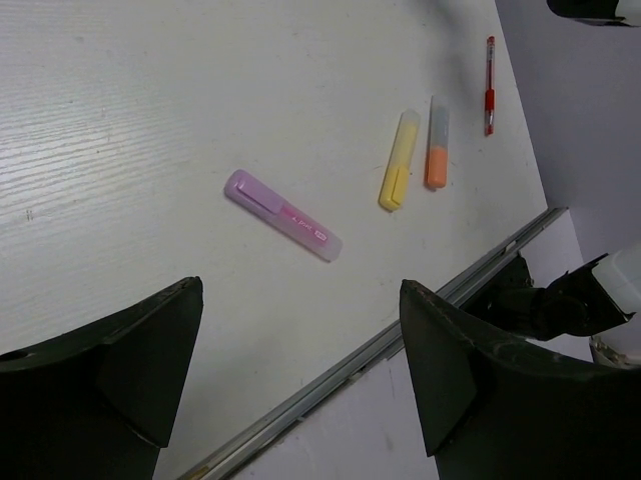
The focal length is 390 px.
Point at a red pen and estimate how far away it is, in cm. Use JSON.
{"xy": [491, 40], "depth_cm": 55.6}
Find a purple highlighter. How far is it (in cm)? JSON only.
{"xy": [243, 189], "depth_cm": 30.3}
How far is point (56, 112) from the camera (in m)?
0.247
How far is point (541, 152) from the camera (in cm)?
64.9
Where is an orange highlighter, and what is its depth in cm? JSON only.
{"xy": [439, 112], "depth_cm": 46.3}
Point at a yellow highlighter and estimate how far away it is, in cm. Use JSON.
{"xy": [397, 175], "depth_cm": 40.6}
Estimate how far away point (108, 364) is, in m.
0.084
